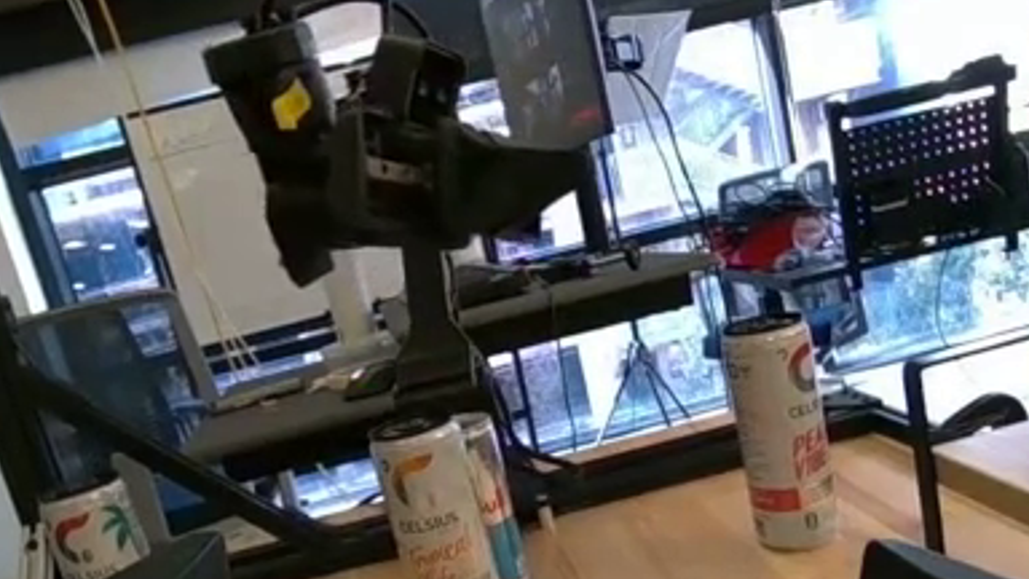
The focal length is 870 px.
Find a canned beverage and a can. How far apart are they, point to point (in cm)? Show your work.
Canned beverage: at (430, 505), depth: about 52.3 cm
Can: at (770, 352), depth: about 56.4 cm
Difference in the image plane: about 23.7 cm
Depth difference = 56.4 - 52.3 = 4.1 cm
Straight-line distance = sqrt(difference in the image plane^2 + depth difference^2) = sqrt(23.7^2 + 4.1^2) = 24.1 cm
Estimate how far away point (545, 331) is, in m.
1.18
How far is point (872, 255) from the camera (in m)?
2.44
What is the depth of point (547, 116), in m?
1.39
